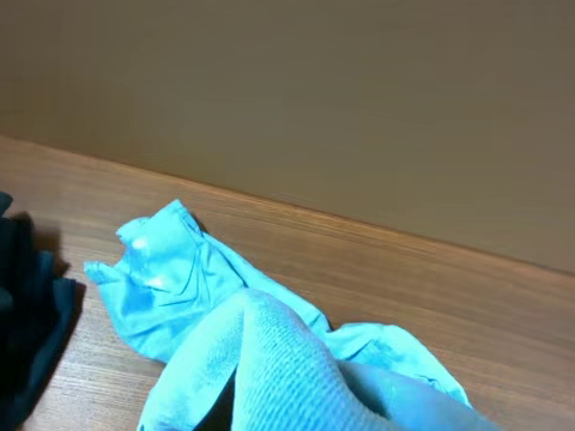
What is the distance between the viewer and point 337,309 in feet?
1.52

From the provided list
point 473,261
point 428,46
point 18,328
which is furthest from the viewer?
point 473,261

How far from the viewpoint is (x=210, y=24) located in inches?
12.16

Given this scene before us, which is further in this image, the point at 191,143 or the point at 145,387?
the point at 191,143

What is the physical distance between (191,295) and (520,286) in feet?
1.36

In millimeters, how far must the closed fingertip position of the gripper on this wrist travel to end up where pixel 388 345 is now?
362

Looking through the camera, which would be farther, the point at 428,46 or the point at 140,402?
the point at 140,402

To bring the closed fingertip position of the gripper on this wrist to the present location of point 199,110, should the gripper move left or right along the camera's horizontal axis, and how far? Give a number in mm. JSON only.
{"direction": "left", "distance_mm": 90}

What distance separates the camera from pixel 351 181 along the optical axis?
45.0 cm

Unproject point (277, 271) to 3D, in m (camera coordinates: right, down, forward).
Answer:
(-0.013, 0.069, 0.480)

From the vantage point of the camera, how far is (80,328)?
1.399ft

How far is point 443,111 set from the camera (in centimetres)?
33.3

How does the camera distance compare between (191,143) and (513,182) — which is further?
(191,143)

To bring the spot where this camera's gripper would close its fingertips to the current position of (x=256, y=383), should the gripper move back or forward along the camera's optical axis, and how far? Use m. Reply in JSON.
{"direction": "back", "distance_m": 0.027}

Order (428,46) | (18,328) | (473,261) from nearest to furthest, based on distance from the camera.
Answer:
(428,46) < (18,328) < (473,261)

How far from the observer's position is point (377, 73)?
0.31m

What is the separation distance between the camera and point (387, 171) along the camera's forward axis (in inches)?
16.56

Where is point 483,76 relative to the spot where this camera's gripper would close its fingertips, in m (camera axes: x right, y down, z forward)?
(0.151, -0.140, 0.200)

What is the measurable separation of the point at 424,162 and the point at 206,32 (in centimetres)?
23.9

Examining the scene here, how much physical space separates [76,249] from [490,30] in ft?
1.56

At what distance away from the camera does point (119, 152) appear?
510 millimetres

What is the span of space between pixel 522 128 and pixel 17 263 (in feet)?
1.66

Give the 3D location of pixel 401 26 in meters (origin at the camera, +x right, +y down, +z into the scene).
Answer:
(0.081, -0.134, 0.275)

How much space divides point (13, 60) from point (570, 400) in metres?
0.71

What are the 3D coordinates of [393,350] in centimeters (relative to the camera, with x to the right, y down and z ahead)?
(11.4, 14.6, 42.0)

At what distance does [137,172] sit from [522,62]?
45.4cm

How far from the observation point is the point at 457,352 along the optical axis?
0.45m
